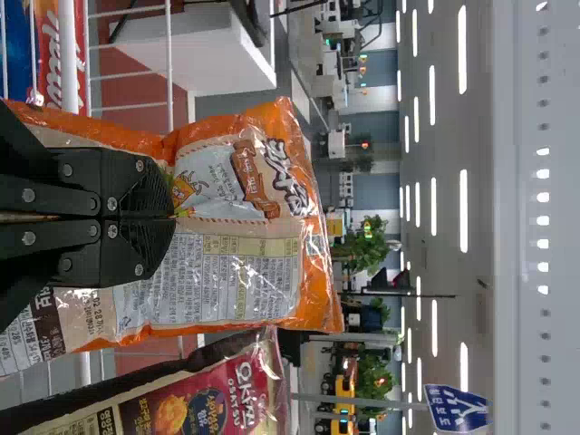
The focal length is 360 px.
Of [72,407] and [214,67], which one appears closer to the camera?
[72,407]

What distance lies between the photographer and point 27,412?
21.5 cm

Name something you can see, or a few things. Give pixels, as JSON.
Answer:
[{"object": "orange bag", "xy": [313, 282]}]

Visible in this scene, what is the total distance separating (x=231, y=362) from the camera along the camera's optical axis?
10.89 inches

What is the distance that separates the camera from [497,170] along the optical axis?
0.790ft

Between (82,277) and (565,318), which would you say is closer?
(82,277)

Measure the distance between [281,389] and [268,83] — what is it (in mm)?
2254

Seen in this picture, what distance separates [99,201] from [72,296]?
0.07 meters

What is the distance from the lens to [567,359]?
22.6 cm

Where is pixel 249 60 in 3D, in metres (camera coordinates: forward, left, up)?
(1.948, 0.243, 0.852)

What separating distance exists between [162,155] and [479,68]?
190.36 inches

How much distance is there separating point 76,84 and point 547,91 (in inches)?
14.73

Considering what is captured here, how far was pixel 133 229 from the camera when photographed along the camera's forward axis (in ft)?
0.48

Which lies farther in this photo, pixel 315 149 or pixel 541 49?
pixel 315 149

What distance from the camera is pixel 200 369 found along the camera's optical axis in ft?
0.86

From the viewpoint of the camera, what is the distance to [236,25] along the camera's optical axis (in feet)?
5.45

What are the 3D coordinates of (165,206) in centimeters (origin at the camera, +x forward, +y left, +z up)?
(16.9, 6.1, 0.4)

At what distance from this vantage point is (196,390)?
25.2 cm
